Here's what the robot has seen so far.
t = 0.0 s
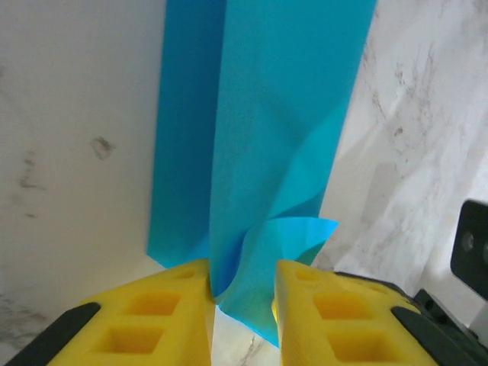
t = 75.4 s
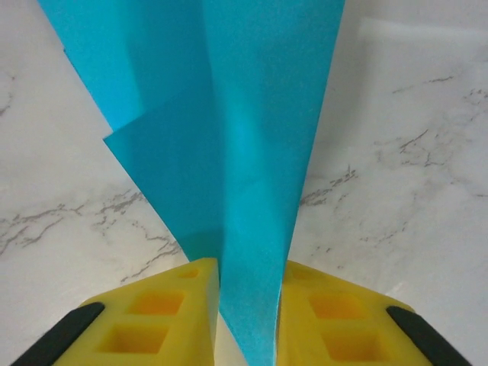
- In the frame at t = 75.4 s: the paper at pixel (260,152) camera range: 0.10m
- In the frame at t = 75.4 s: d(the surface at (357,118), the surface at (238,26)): 0.05m
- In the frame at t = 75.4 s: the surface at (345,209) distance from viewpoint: 0.10m
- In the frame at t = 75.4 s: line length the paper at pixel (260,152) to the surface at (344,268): 0.05m
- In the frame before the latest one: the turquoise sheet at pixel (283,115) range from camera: 0.12m
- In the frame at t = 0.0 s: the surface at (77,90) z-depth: 0.06m
